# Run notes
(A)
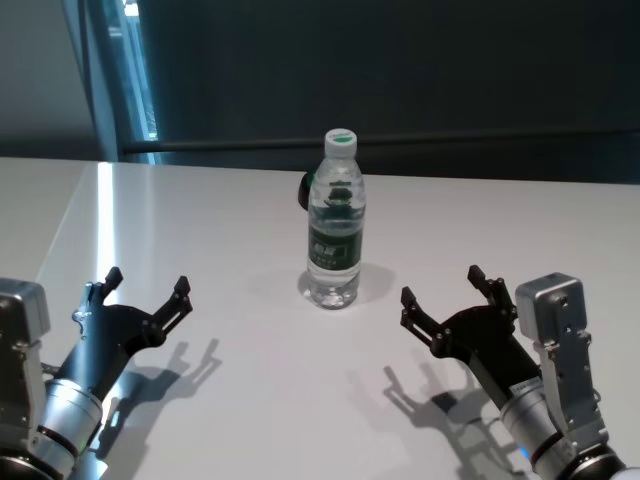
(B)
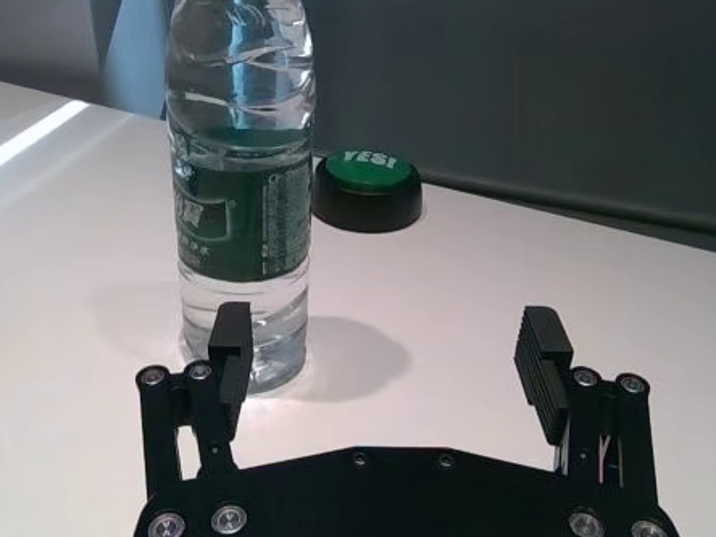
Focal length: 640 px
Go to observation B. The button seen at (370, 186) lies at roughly 44.8 cm from the camera.
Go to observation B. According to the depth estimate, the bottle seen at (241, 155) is 24.5 cm from the camera.
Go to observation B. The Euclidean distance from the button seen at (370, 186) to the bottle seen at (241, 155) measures 21.0 cm.
